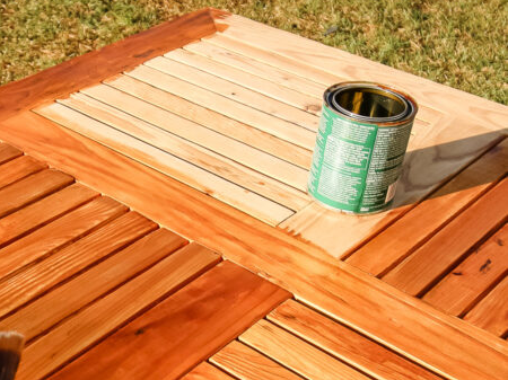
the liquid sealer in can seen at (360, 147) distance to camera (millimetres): 1034
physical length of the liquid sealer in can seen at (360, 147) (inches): 4.5
